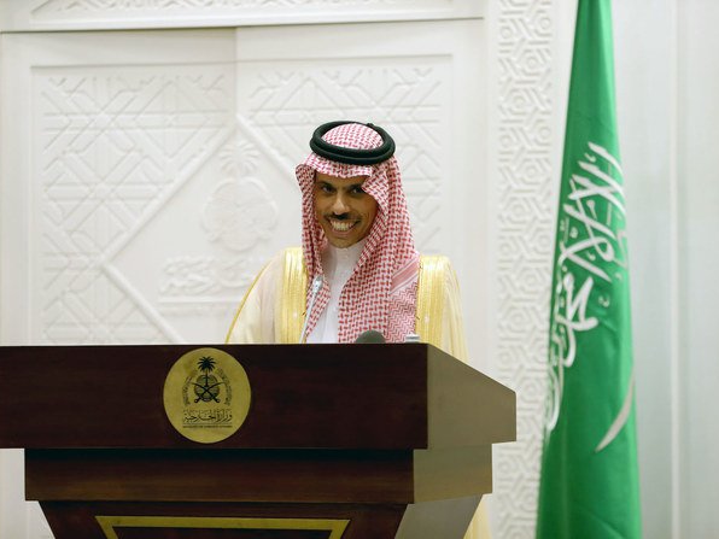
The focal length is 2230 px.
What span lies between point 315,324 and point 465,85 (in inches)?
176

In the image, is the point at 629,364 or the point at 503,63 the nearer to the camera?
the point at 629,364

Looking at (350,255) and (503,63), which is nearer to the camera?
(350,255)

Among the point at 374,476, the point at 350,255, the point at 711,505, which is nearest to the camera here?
the point at 374,476

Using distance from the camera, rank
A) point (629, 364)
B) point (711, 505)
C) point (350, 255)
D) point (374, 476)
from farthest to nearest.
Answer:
point (711, 505)
point (629, 364)
point (350, 255)
point (374, 476)

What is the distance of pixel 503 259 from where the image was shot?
898 cm

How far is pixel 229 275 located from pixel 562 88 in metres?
1.66

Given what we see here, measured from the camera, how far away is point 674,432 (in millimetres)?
8128

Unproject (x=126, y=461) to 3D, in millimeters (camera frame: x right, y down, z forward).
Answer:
(-339, 279, 3248)

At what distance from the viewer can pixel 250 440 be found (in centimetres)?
312

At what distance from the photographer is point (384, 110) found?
30.4ft

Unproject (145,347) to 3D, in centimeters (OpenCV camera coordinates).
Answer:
(-31, 11, 319)

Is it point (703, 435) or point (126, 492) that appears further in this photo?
point (703, 435)

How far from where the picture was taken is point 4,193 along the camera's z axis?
382 inches

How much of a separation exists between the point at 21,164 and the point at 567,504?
4.39 meters

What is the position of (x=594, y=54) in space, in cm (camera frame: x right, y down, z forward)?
(66, -61, 633)

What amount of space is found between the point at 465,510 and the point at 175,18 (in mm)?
5878

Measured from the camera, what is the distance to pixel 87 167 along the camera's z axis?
9.63 metres

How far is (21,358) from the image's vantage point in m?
3.25

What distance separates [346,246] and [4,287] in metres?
4.94

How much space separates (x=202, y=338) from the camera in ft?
31.3

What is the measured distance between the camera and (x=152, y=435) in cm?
316

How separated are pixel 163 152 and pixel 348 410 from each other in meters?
6.61
